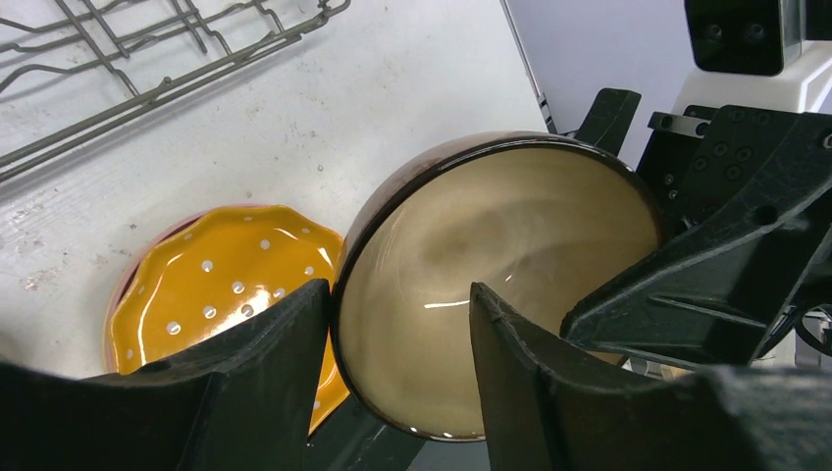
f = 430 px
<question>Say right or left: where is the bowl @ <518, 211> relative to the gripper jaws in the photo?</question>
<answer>Right.</answer>
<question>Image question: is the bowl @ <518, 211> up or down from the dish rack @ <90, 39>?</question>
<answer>Down.</answer>
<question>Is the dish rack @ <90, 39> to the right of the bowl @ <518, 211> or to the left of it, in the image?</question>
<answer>Left.</answer>
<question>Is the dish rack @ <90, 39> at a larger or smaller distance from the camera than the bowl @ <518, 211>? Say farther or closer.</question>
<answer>Farther.</answer>
